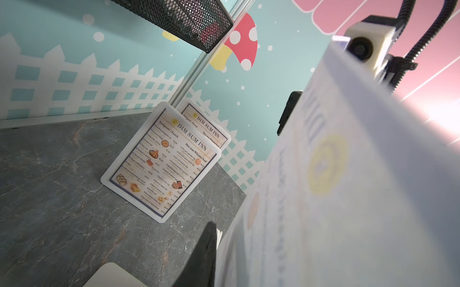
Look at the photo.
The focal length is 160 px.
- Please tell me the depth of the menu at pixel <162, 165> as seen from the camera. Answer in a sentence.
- It's 35.9 cm away.
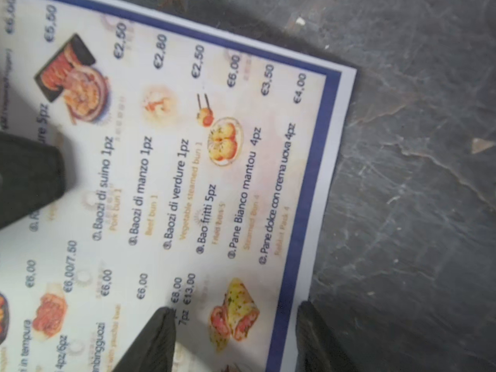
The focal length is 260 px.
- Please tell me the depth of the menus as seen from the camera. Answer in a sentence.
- It's 9.3 cm away.
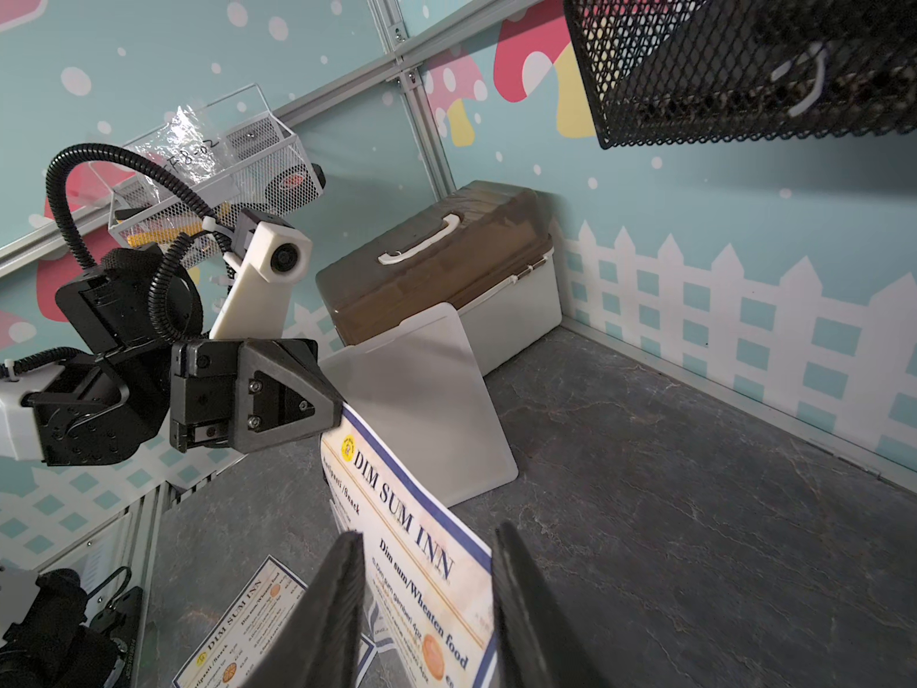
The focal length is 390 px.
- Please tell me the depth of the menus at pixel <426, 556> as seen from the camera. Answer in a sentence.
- It's 13.5 cm away.
